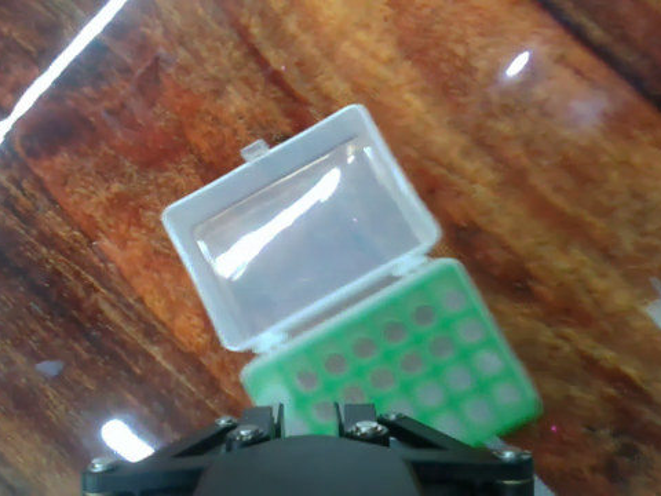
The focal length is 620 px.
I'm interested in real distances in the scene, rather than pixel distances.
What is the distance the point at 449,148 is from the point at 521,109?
5.6 cm

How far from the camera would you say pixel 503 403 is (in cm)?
31.0

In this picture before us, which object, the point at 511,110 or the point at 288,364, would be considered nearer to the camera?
the point at 288,364

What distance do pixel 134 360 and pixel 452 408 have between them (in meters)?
0.243

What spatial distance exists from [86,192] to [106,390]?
14.3cm

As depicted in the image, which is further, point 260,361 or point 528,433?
point 528,433

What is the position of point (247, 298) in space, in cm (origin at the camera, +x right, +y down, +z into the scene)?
(-5.9, 3.6, 44.0)

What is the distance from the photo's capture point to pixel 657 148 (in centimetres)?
44.0

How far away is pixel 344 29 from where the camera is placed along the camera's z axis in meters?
0.438

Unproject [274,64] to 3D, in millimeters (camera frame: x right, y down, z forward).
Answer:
(-39, -130, 439)

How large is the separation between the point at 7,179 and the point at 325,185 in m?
0.227

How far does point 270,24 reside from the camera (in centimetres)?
43.8

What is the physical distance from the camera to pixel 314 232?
440mm

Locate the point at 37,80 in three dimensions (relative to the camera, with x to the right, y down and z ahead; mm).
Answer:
(-208, -119, 439)

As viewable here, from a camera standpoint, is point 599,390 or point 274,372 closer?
point 274,372

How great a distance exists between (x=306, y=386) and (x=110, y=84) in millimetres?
268

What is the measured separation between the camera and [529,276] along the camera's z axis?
44.3cm

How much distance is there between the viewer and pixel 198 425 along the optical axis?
44.7cm

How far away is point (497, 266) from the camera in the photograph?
0.443 meters

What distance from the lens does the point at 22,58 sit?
0.438 metres

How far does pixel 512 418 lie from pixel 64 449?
32.0 centimetres
